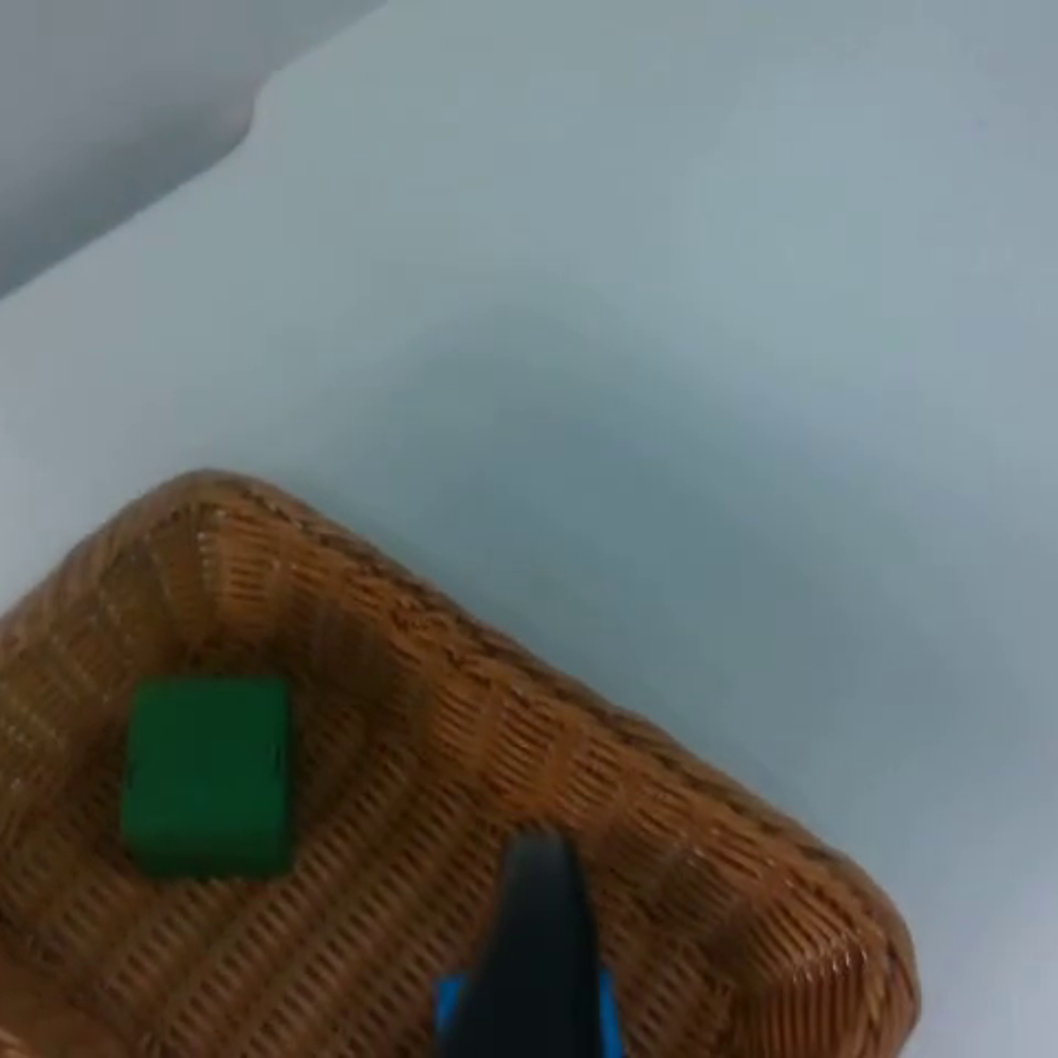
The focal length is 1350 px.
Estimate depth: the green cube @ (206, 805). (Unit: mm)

406 mm.

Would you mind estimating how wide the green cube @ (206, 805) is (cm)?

5.0 cm.

